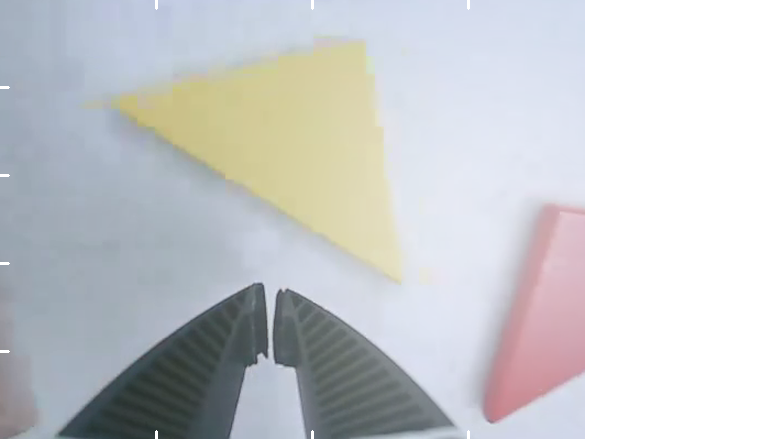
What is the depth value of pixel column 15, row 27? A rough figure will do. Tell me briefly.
0.14 metres.
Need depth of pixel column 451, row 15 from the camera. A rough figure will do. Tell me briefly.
0.13 metres.
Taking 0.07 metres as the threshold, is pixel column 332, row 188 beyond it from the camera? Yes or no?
yes
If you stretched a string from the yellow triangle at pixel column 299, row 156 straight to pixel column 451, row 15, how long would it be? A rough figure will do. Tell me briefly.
~0.05 metres
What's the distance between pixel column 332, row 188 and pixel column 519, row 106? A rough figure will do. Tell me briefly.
About 0.06 metres apart.
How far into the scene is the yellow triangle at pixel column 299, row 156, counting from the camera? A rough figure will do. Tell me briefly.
0.14 metres.
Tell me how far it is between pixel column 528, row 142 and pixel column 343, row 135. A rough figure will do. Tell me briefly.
Close to 0.05 metres.
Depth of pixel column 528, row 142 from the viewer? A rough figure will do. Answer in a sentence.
The depth is 0.14 metres.
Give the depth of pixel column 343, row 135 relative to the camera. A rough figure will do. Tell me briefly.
Approximately 0.14 metres.
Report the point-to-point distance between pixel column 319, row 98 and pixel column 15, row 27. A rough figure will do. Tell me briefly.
roughly 0.08 metres
